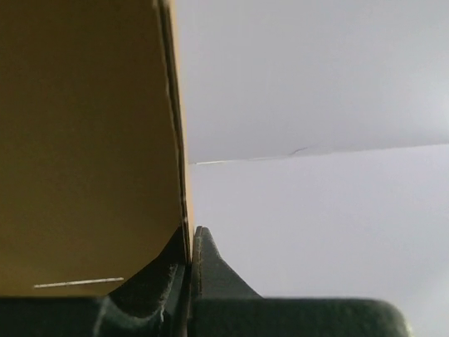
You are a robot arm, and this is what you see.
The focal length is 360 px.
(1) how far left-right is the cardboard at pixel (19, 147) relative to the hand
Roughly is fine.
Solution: Just about 0.06 meters to the left.
